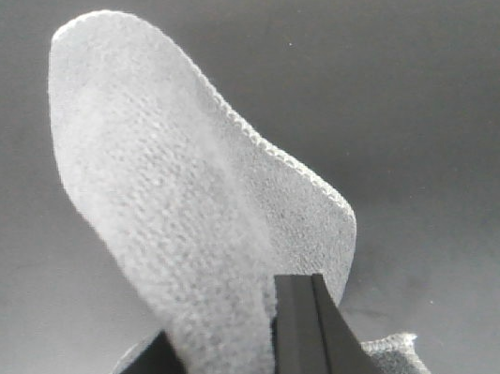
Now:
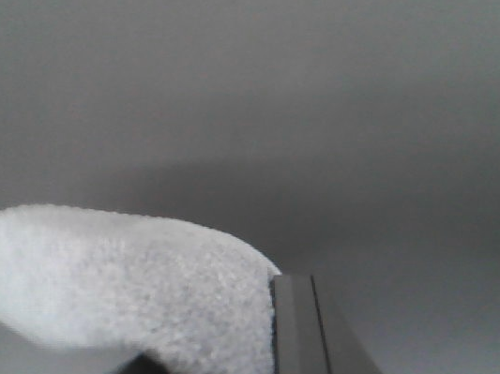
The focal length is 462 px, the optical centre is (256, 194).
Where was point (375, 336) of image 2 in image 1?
[430, 248]
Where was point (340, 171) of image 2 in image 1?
[388, 75]
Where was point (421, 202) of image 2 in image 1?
[477, 105]
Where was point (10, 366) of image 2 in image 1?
[61, 290]
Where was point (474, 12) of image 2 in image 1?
out of view
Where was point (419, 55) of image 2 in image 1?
out of view
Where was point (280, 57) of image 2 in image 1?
out of view
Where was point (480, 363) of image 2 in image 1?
out of view
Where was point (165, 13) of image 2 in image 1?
out of view
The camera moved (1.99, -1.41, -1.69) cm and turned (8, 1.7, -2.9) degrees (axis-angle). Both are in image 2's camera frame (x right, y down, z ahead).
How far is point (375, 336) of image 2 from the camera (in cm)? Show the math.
Match in image 1: (430, 248)
Lens distortion: small
Without the rotation = (430, 248) rotated by (-8, -1.7, 2.9) degrees = (414, 323)
Parallax in x = 414 - 375 = 39 px
Pixels from centre = 414 - 256 = 158 px
Depth = (focal length * move right - pixels from centre * move ahead) / parallax = (462 * 1.99 - 158 * (-1.69)) / 39 = (919.38 - (-267.02)) / 39 = 1186.4 / 39 = 30.4 cm
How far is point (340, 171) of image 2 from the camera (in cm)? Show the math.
Match in image 1: (388, 75)
Lens distortion: small
Without the rotation = (388, 75) rotated by (-8, -1.7, 2.9) degrees = (374, 149)
Parallax in x = 374 - 340 = 34 px
Pixels from centre = 374 - 256 = 118 px
Depth = (focal length * move right - pixels from centre * move ahead) / parallax = (462 * 1.99 - 118 * (-1.69)) / 34 = (919.38 - (-199.42)) / 34 = 1118.8 / 34 = 32.9 cm
